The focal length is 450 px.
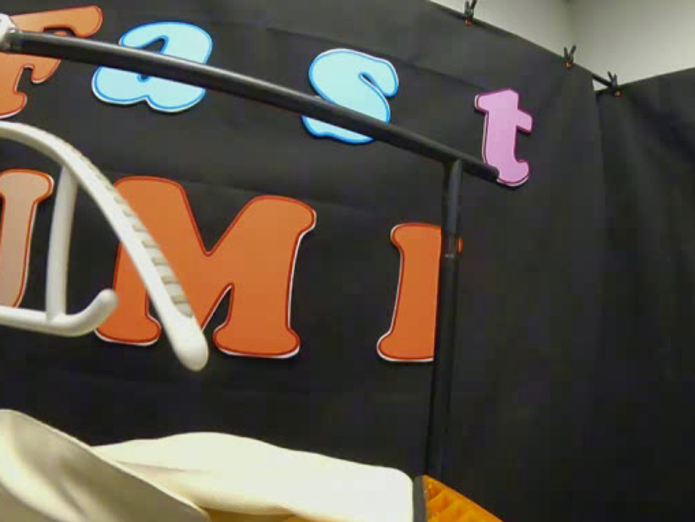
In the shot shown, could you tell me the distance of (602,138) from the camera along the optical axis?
3.945 ft

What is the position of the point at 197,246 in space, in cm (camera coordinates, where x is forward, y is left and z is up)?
(74.4, 26.8, 3.0)

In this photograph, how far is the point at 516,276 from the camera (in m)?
1.002

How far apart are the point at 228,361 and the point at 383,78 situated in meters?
0.744

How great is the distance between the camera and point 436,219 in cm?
92.8

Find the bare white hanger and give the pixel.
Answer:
(15,227)

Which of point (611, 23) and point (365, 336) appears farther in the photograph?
point (611, 23)

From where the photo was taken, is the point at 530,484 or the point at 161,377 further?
the point at 530,484

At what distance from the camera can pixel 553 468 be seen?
97.9cm

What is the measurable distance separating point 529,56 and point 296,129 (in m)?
0.807

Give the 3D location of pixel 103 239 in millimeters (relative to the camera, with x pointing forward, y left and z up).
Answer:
(682, 432, 44)

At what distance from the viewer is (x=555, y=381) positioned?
1.023m

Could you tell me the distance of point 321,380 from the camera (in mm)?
801

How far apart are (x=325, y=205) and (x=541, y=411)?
0.802m

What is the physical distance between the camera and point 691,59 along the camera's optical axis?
133.6cm

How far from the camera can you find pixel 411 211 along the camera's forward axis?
2.979 feet

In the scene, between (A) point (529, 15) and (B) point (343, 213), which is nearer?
(B) point (343, 213)

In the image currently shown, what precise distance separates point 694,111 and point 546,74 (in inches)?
19.25

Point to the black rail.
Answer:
(234,86)
